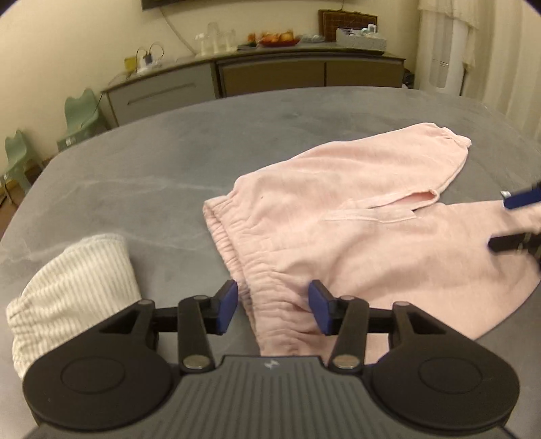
the point at column 171, row 356 vs the grey table at column 152, row 162, which is further away
Not visible? Then just say N/A. grey table at column 152, row 162
Is the point at column 62, row 161 located more distant from the camera compared to the point at column 349, row 342? Yes
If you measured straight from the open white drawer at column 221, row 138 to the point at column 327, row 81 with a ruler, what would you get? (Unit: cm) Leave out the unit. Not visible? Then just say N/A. N/A
Find a long sideboard. Give the pixel, then the depth in cm. Not visible? Then just say N/A. column 270, row 74, 113.1cm
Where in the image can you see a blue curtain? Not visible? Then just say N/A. N/A
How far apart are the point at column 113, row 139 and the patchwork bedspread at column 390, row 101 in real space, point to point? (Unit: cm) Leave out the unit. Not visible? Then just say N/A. N/A
